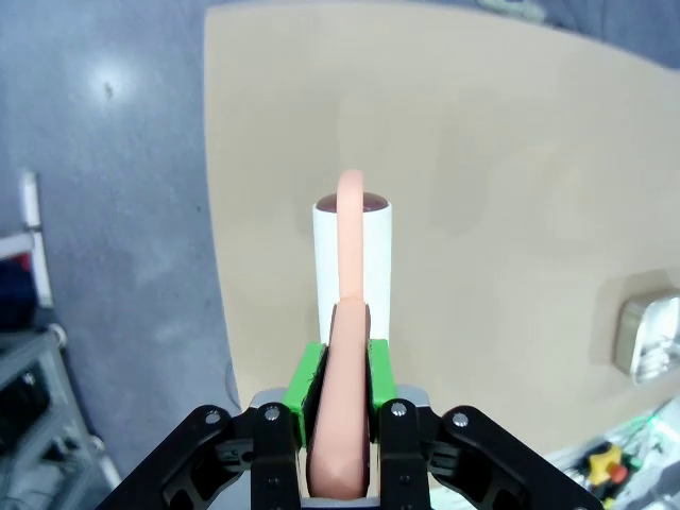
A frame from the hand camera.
Input: Where along the depth axis is the lint roller at pixel (353,267), counting from the camera?
1. 178 mm
2. 95 mm
Output: 1. 178 mm
Input: Check if the surface at (543,112) is closer to camera than the steel pan at pixel (648,338).
1. No
2. Yes
Output: 2. Yes
Input: Work out how far the steel pan at pixel (648,338) is from the surface at (465,253).
1. 389 mm
2. 194 mm
3. 782 mm
4. 96 mm
Output: 1. 389 mm
Input: What's the length of the vector from the surface at (344,288) to the surface at (156,57)?
1. 637 mm
2. 1262 mm
Output: 2. 1262 mm
Input: what is distance of the surface at (81,162) to the camera
1. 1551 mm
2. 1081 mm
Output: 2. 1081 mm
Input: For this image, determine the depth of the surface at (156,57).
1. 1053 mm
2. 2195 mm
3. 730 mm
4. 1520 mm
Output: 1. 1053 mm
Input: What's the 3D distance the surface at (51,322) to the lint roller at pixel (353,267)?
1. 5761 mm
2. 2921 mm
3. 1481 mm
Output: 3. 1481 mm
